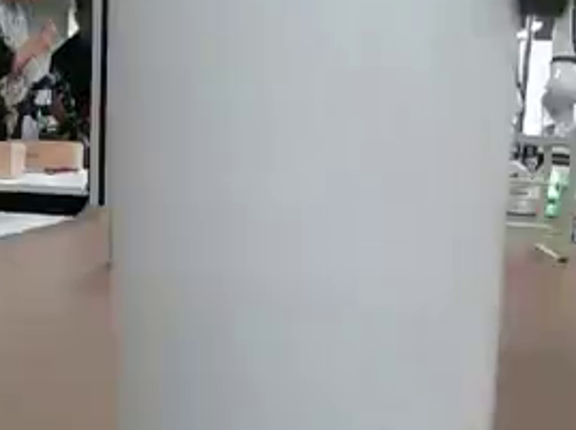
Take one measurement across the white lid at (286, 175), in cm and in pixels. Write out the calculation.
Physical size ≈ 5.7 cm
Edges: (109, 172), (507, 180)
Apparent size = √((507 - 109)² + (180 - 172)²) = 398 px
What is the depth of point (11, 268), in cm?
76.7
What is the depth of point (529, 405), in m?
0.451
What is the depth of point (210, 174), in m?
0.107
